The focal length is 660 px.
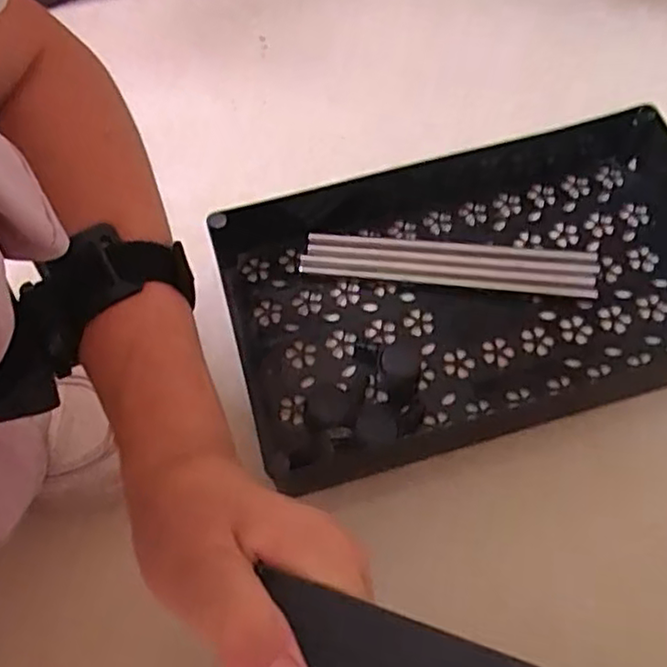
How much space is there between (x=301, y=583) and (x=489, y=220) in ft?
1.495

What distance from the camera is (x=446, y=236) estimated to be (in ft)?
1.945

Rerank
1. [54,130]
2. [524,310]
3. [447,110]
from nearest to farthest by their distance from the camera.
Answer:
[54,130]
[524,310]
[447,110]

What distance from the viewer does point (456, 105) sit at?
0.676m

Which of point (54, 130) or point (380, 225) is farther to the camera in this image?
point (380, 225)

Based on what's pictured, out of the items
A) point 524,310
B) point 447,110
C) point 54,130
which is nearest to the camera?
point 54,130

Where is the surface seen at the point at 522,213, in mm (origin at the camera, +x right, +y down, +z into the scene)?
(173, -110, 603)

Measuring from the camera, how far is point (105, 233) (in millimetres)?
286

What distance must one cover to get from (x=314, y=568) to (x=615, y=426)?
1.195 feet

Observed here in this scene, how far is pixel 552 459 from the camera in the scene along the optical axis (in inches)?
19.65

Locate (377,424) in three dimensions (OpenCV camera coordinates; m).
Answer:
(0.032, 0.067, 0.500)

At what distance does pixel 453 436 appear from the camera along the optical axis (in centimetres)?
50.2

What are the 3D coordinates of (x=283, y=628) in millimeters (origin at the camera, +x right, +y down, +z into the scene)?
(-15, 85, 200)

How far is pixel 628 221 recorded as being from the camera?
594mm

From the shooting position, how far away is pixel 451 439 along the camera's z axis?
0.502 metres

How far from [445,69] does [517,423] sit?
412mm

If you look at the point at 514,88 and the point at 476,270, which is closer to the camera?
the point at 476,270

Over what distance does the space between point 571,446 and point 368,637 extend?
1.109 feet

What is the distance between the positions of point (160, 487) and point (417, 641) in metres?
0.101

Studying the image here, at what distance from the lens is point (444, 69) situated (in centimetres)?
71.2

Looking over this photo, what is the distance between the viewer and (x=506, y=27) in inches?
28.43

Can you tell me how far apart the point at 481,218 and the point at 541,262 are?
0.072 metres
